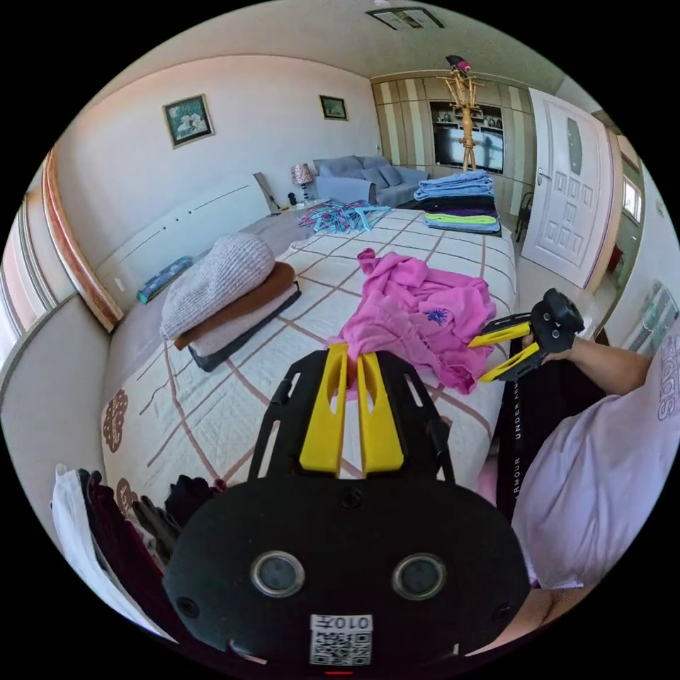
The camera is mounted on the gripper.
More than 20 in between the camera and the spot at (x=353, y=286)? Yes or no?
yes
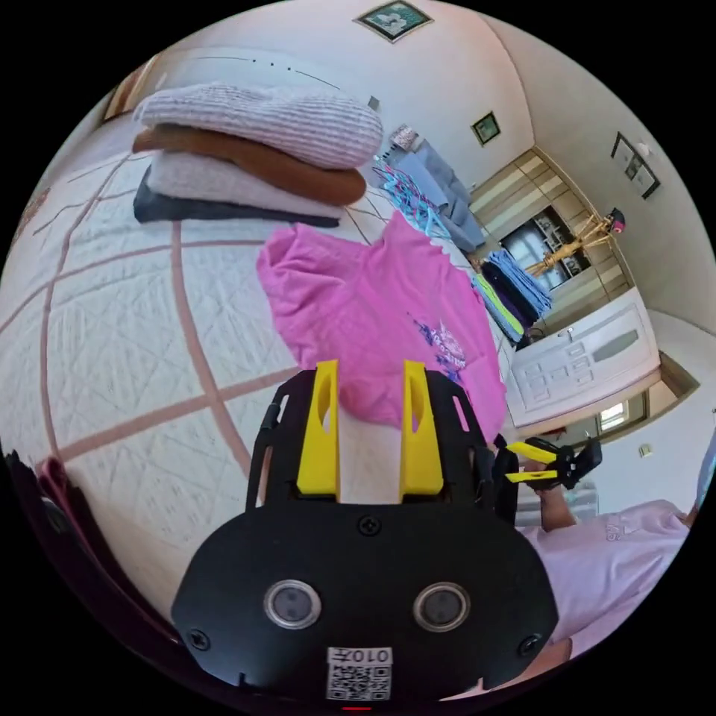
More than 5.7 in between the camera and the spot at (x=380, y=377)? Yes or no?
yes
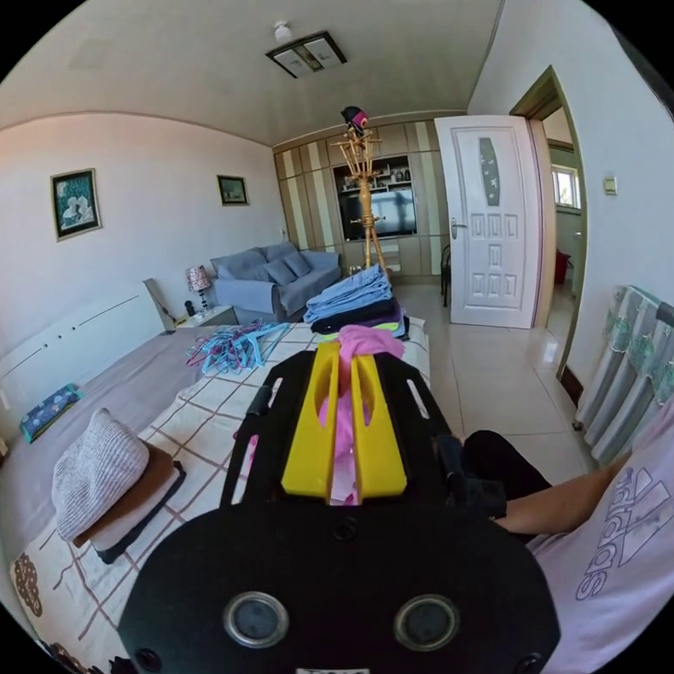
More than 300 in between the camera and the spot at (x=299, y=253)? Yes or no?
no
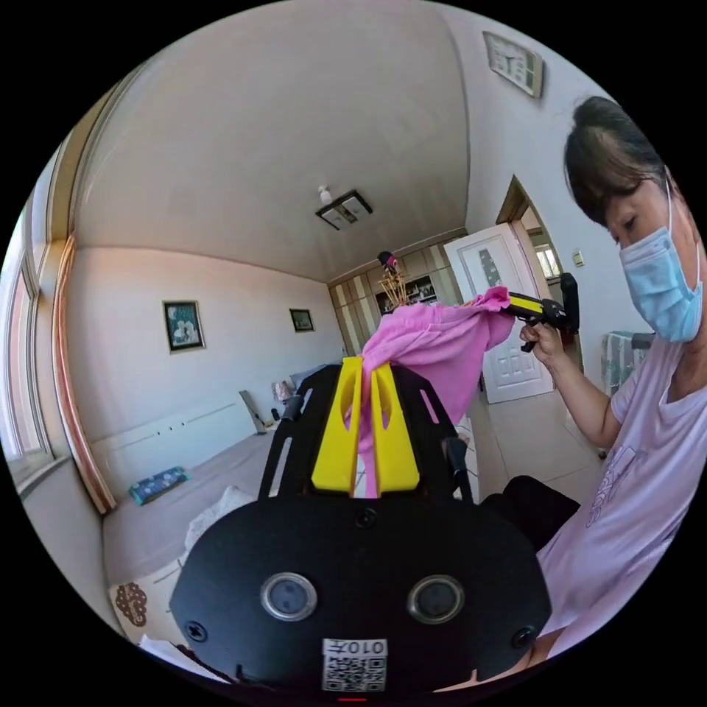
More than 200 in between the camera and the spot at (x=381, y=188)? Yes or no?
no
